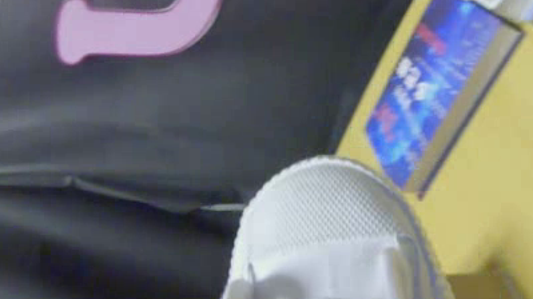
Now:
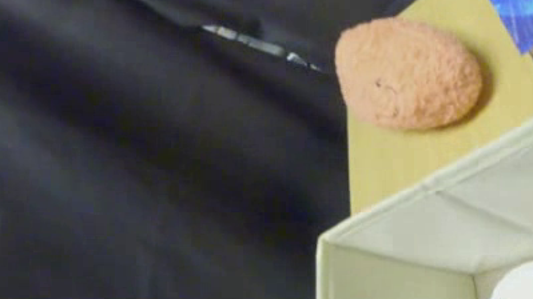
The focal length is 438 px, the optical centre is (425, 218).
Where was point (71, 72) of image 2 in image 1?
[112, 273]
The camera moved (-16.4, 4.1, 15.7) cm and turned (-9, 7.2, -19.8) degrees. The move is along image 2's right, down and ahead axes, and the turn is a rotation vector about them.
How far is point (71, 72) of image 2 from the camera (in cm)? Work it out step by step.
Match in image 1: (112, 273)
Lens distortion: too large to triangulate
Depth by eye ≈ 45.6 cm
